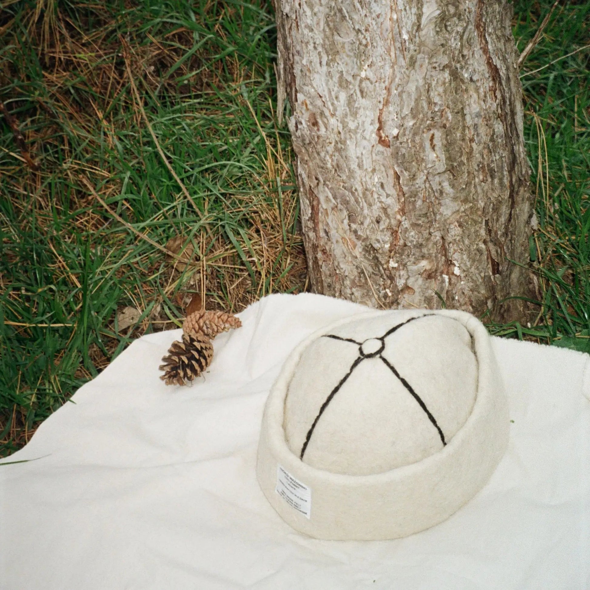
the white fabric care label at (294,492) camera depth: 86.6cm
nearer item, the small pine cone at (210,323) vs the white wool felt hat at (382,425): the white wool felt hat
the point at (218,441) z-depth: 99.4cm
estimated 3D distance, the white fabric care label at (294,492) to the small pine cone at (210,323): 28.1cm
the point at (424,60) vs the point at (121,284) closest: the point at (424,60)
the white wool felt hat at (382,425) → the point at (218,441) length: 23.6cm
dist the point at (193,254) to the point at (121,284): 10.2cm
